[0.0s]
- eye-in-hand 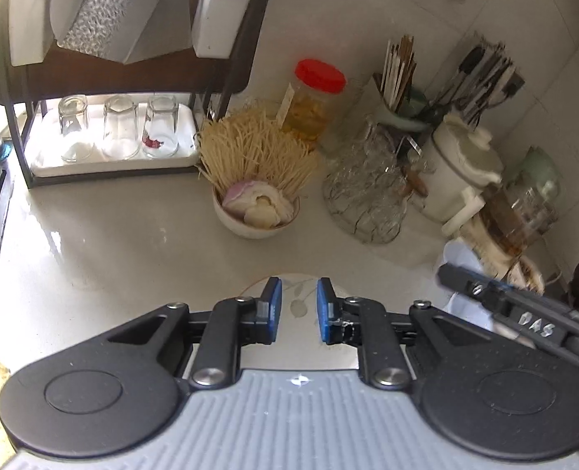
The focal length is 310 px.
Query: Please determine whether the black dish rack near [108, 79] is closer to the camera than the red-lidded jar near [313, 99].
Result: Yes
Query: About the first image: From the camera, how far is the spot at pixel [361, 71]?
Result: 21.9 inches
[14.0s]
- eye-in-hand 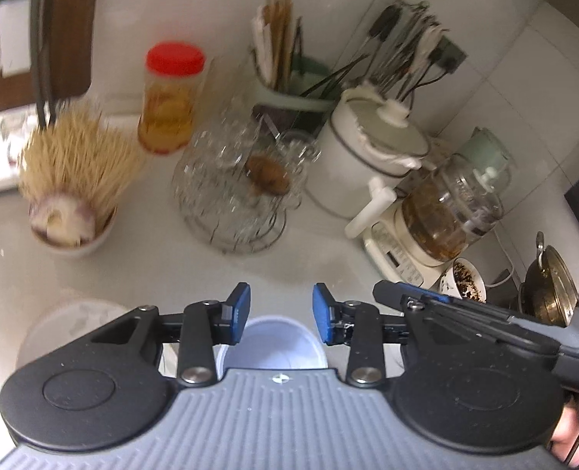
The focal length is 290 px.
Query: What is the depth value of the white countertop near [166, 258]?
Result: 13.8 inches
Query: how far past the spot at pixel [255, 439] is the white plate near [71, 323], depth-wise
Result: 7.1 inches
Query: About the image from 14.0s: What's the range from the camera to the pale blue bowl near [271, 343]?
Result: 13.3 inches
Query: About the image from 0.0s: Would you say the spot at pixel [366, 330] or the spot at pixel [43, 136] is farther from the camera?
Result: The spot at pixel [43, 136]
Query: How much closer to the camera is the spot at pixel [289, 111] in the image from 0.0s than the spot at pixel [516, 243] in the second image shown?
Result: 9.9 inches
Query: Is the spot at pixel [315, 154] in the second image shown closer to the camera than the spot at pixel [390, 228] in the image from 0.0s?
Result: Yes
